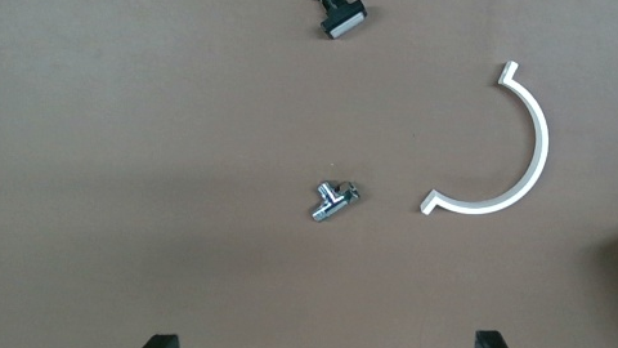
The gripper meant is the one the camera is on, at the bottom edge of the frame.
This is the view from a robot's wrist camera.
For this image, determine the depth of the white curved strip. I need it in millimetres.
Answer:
563
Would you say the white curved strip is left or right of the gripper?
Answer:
right
